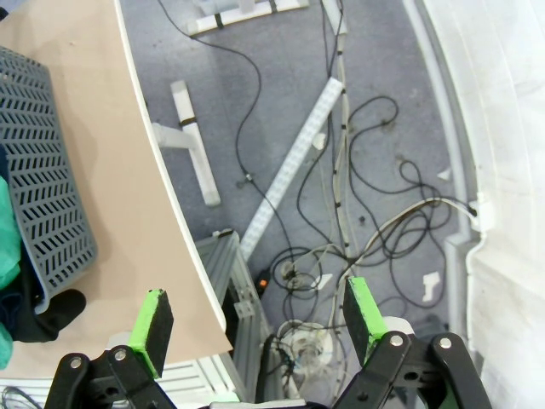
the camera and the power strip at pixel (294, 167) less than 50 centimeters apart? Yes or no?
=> no
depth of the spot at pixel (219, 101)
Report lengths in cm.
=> The spot at pixel (219, 101) sits about 116.1 centimeters away.
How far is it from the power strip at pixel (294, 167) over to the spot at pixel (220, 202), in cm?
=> The distance is about 32.6 centimeters.
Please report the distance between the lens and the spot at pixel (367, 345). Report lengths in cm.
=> I'd say 9.6 centimeters.
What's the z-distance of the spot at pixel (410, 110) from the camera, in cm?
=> The spot at pixel (410, 110) sits about 116.7 centimeters away.
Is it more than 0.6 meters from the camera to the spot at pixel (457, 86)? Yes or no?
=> yes
